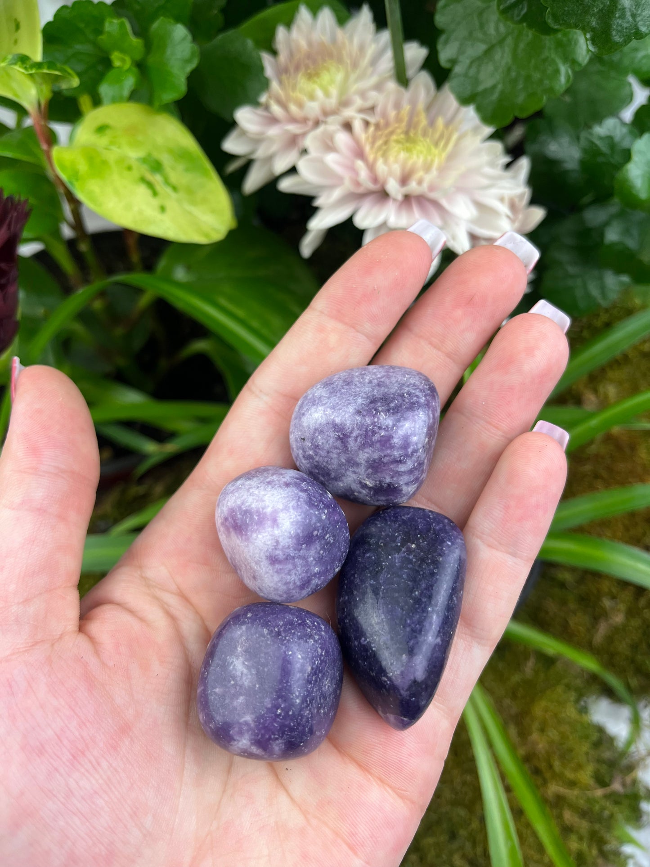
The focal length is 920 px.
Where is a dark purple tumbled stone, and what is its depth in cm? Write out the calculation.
Location: (401, 608)
Edges: (390, 724), (409, 507)
Span in pixels = √((409 − 390)² + (724 − 507)²) = 218 px
Real span ≈ 4.9 cm
Depth = focal length × real span ÷ span in pixels = 920 × 4.9 ÷ 218 = 20.7 cm
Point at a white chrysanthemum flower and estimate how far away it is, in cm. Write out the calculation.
Location: (413, 171)
Edges: (281, 178), (525, 178)
Span in pixels = 525 − 281 = 244 px
Real span ≈ 6.3 cm
Depth = focal length × real span ÷ span in pixels = 920 × 6.3 ÷ 244 = 23.8 cm
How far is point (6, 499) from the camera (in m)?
0.197
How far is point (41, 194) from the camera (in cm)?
23.8
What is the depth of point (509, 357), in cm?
23.6
